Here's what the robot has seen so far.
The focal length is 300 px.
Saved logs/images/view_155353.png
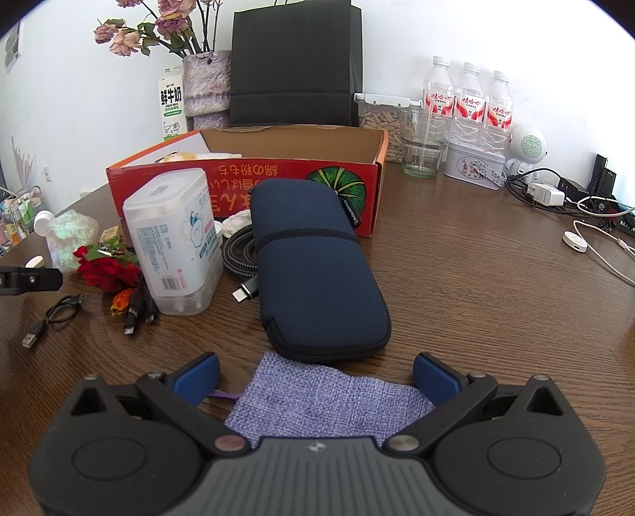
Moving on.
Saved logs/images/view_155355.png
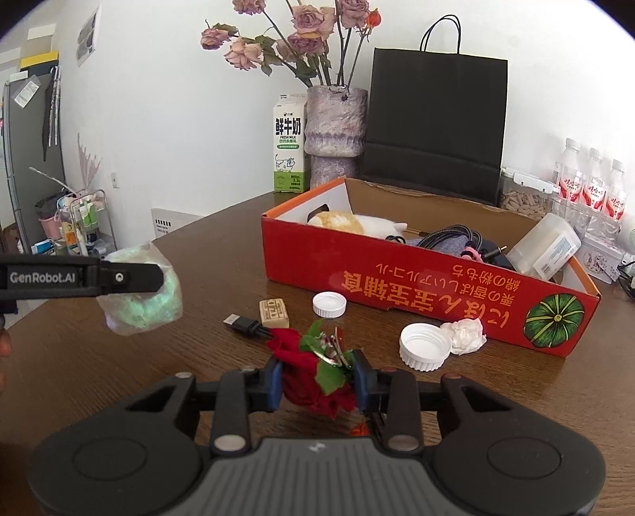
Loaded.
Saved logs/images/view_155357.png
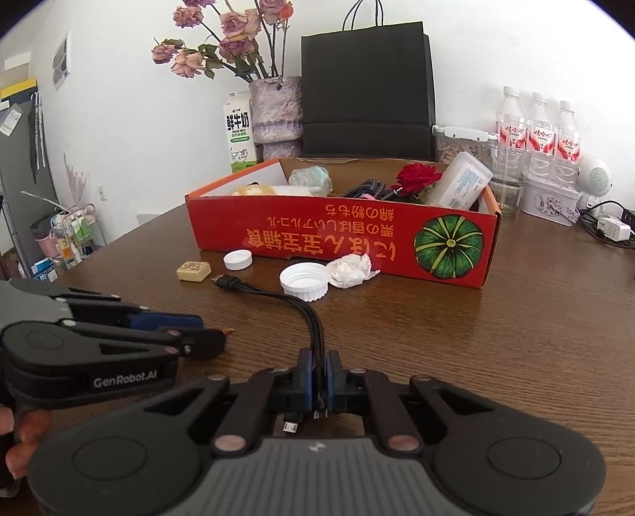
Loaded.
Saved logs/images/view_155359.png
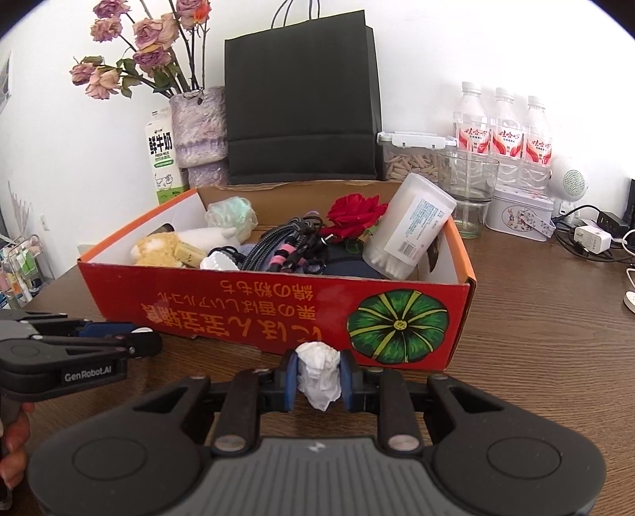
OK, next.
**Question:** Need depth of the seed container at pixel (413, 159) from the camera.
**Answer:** 15.2 in

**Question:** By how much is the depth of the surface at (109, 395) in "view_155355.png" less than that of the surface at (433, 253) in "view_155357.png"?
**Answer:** 2.6 in

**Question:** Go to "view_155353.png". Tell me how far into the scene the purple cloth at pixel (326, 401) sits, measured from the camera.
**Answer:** 5.2 in

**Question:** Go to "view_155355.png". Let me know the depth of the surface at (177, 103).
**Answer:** 31.7 in

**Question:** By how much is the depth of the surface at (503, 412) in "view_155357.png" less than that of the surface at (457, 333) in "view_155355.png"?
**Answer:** 6.1 in

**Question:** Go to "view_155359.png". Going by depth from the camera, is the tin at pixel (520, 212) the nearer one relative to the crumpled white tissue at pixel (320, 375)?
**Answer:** no

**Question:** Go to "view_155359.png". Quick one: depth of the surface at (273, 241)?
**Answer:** 11.9 in

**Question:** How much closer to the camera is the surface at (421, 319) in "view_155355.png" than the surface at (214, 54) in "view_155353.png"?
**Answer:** 7.3 in

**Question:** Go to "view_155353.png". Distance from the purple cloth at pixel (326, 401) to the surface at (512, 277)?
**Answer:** 8.1 in

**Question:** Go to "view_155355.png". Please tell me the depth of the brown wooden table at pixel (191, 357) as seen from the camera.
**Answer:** 8.3 in

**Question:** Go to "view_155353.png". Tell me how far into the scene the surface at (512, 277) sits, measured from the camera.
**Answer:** 8.9 in

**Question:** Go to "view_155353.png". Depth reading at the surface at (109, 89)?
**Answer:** 25.1 in

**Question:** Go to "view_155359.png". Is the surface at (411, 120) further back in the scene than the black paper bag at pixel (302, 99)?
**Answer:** yes

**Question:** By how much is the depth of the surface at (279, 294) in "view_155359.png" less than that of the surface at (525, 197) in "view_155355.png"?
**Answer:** 9.1 in

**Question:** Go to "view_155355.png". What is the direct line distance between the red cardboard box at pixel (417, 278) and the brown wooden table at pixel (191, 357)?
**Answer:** 7.6 in

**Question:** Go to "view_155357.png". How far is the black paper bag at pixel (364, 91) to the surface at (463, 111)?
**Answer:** 8.3 in

